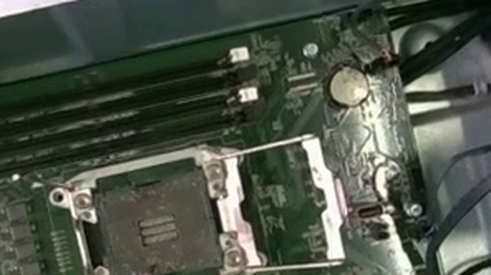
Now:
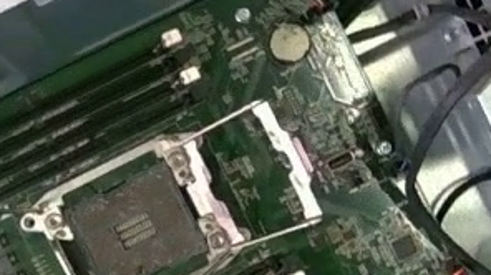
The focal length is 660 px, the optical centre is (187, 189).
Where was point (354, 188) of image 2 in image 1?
[376, 240]
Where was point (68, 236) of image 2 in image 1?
[93, 219]
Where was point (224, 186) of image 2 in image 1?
[253, 208]
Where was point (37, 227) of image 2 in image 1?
[64, 203]
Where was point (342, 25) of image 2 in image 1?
[402, 82]
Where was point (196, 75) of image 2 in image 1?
[254, 96]
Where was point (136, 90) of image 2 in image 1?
[192, 96]
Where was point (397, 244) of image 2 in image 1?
out of view
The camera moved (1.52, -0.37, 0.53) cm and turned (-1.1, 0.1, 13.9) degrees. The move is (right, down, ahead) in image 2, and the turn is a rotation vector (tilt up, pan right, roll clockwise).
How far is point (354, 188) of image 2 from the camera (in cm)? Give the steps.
In image 1: (376, 240)
Lens distortion: small
Corrected for the turn = (376, 240) rotated by (1.1, -0.1, -13.9) degrees = (380, 181)
Shift in x = 380 - 354 = 26 px
Pixels from centre = 380 - 187 = 193 px
Depth = (focal length × move right - pixels from centre × move ahead) / shift = (660 × 1.52 - 193 × 0.53) / 26 = (1003.2 - 102.29) / 26 = 900.91 / 26 = 34.7 cm
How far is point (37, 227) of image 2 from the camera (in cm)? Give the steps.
In image 1: (64, 203)
Lens distortion: small
Corrected for the turn = (64, 203) rotated by (1.1, -0.1, -13.9) degrees = (68, 220)
Shift in x = 68 - 37 = 31 px
Pixels from centre = 68 - 187 = -119 px
Depth = (focal length × move right - pixels from centre × move ahead) / shift = (660 × 1.52 - (-119) × 0.53) / 31 = (1003.2 - (-63.07)) / 31 = 1066.27 / 31 = 34.4 cm
